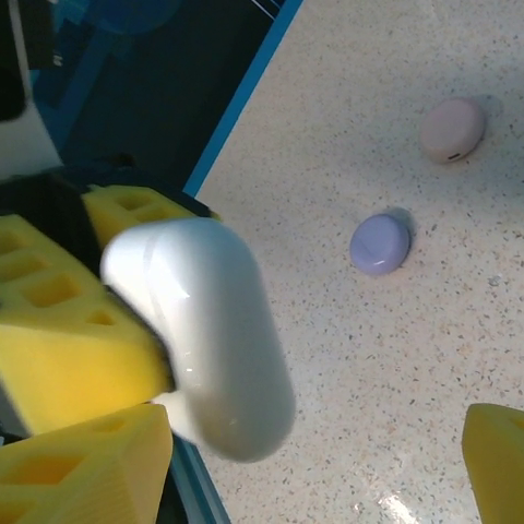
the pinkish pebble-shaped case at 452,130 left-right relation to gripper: right
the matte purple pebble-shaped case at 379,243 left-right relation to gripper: right
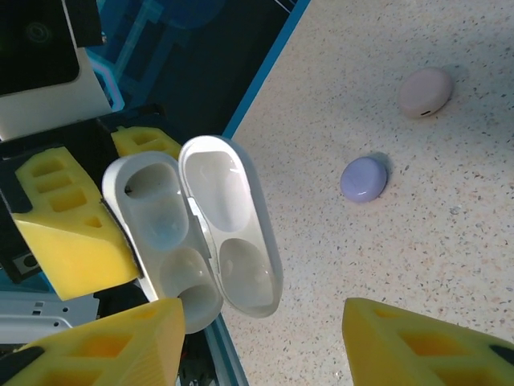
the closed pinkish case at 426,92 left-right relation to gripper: right
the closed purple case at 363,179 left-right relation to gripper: right
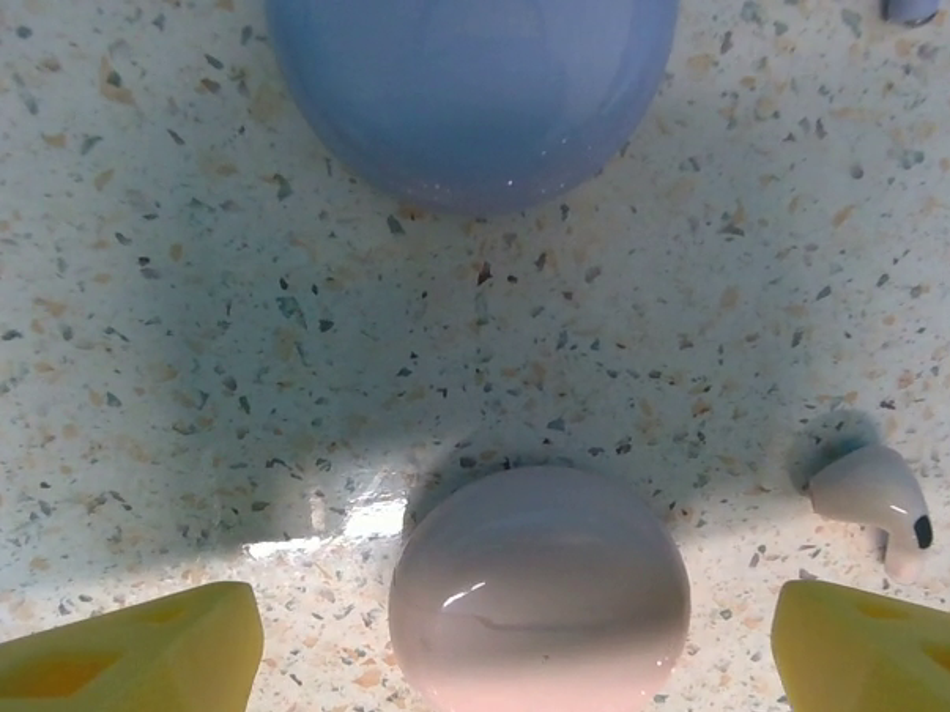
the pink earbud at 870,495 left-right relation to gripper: right
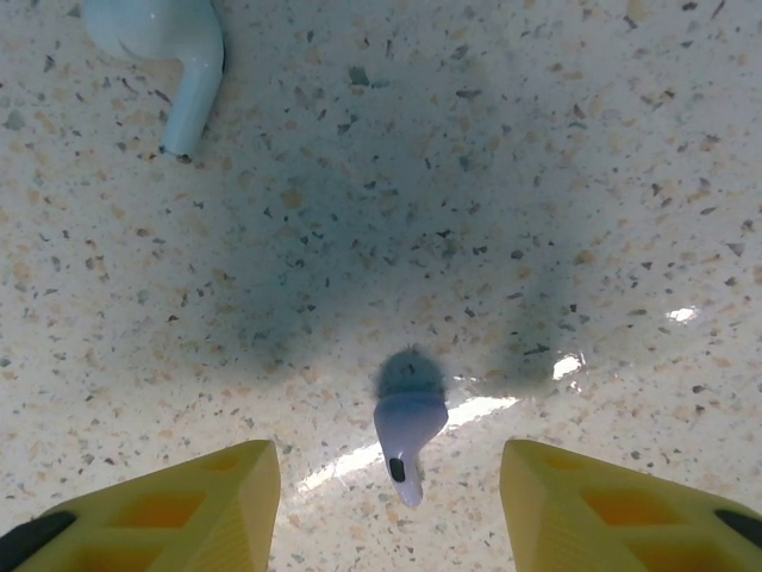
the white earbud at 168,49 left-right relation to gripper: left
